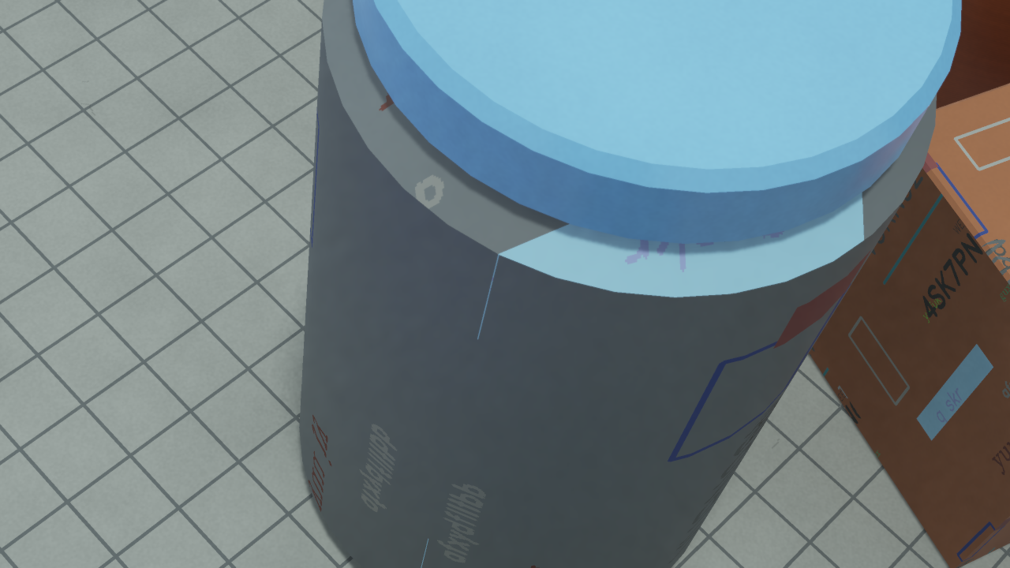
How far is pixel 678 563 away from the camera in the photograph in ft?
1.044

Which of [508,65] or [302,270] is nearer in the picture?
[508,65]

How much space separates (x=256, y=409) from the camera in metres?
0.323

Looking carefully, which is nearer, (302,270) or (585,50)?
(585,50)

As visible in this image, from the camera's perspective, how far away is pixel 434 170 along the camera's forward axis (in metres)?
0.195

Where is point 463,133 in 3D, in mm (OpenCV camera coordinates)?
(-5, -18, 186)

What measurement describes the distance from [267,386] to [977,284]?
0.485 ft

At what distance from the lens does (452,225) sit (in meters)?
0.195

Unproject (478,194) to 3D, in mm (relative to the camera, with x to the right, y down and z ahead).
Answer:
(-3, -11, 193)

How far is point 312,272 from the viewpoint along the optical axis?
0.833 feet

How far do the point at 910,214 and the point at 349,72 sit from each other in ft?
0.456

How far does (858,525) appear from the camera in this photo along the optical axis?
329 millimetres

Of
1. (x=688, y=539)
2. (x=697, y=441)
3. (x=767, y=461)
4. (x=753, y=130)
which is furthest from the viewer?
(x=767, y=461)

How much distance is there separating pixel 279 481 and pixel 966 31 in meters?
0.194

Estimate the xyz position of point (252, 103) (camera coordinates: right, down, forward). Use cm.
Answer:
(-6.1, -4.4, 36.7)

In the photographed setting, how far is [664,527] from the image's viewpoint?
271 millimetres

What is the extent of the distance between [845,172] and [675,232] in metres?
0.022

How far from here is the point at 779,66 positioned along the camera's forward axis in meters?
0.190

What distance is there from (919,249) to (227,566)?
0.497 ft

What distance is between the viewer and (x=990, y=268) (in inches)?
11.07

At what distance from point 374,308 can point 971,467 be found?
14.3 centimetres

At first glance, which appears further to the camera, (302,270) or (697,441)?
(302,270)

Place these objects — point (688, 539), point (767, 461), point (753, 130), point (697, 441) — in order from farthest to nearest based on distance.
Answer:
point (767, 461) → point (688, 539) → point (697, 441) → point (753, 130)
